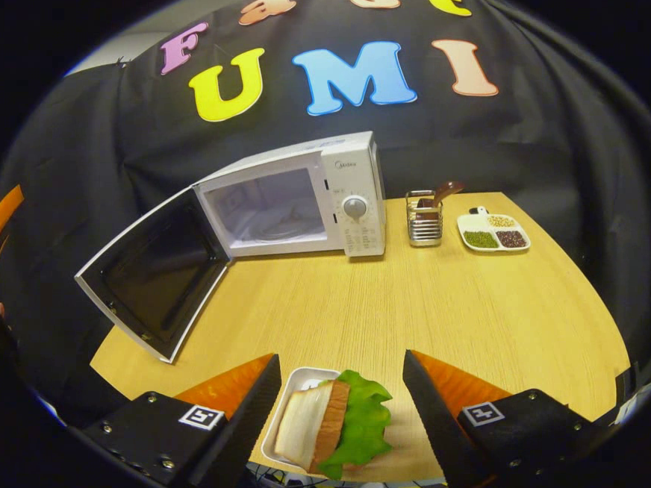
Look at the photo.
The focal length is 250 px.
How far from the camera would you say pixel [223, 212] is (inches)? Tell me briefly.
Close to 21.3in.

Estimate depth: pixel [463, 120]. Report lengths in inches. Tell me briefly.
Approximately 21.7in.

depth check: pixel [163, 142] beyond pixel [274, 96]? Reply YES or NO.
YES

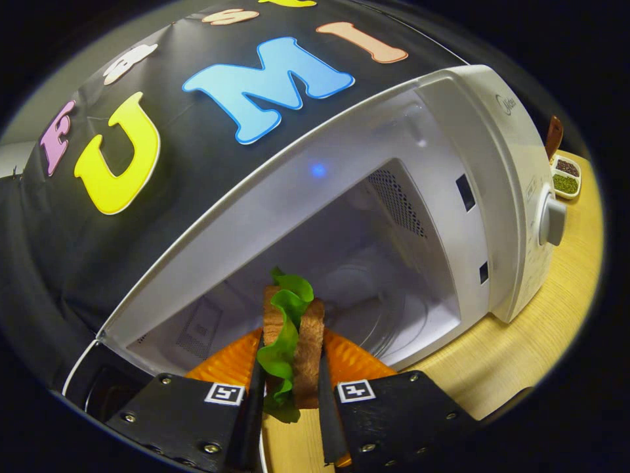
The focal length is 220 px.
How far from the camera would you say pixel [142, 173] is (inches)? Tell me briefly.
Close to 13.2in.

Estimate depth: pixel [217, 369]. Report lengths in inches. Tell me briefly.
Approximately 2.9in.

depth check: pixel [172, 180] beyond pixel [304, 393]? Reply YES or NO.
YES

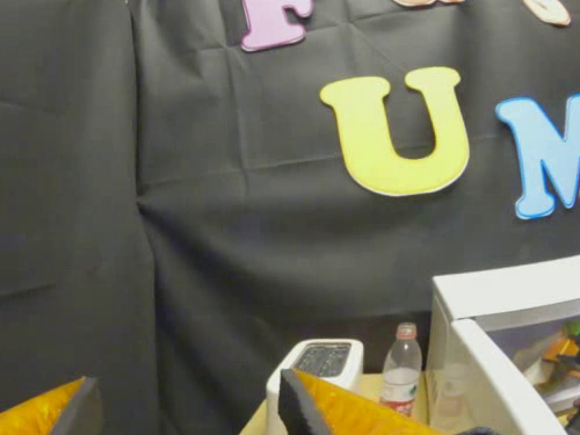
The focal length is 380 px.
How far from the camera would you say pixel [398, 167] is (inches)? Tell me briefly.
Close to 33.0in.

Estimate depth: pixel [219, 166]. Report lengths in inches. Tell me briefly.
Approximately 35.7in.

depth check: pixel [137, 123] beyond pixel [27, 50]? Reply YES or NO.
YES

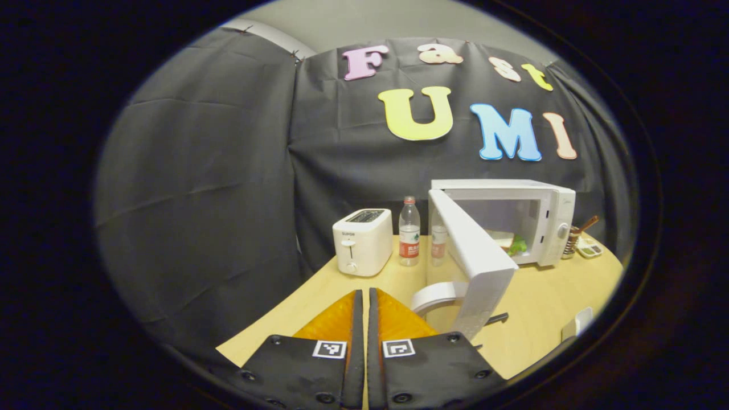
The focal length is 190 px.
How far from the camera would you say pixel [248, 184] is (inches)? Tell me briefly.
Close to 25.6in.

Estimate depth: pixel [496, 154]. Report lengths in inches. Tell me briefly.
Approximately 25.0in.

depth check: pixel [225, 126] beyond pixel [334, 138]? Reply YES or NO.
NO

